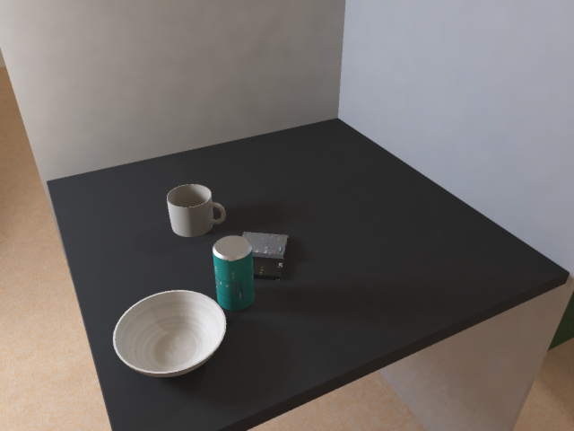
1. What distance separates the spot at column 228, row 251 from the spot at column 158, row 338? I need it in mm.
183
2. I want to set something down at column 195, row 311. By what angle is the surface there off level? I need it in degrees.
50
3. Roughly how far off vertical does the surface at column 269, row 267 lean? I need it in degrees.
90
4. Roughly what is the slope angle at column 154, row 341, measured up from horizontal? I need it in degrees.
5
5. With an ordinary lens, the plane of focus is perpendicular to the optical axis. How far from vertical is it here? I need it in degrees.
34
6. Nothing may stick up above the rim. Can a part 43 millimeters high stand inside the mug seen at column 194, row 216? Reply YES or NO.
YES
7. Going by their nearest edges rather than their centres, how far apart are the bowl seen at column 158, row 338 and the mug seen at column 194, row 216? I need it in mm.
218
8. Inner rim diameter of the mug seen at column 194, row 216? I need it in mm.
90
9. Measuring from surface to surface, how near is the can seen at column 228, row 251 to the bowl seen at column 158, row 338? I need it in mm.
29
